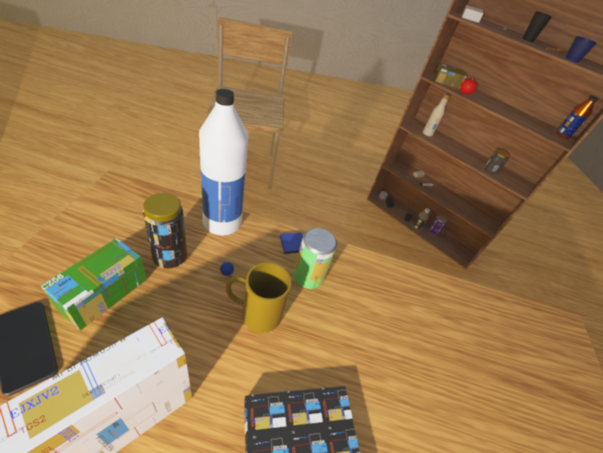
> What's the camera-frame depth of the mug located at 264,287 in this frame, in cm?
63.8 cm
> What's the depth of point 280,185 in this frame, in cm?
231.1 cm
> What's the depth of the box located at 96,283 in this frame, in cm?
54.6 cm
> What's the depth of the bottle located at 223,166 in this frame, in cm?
62.3 cm
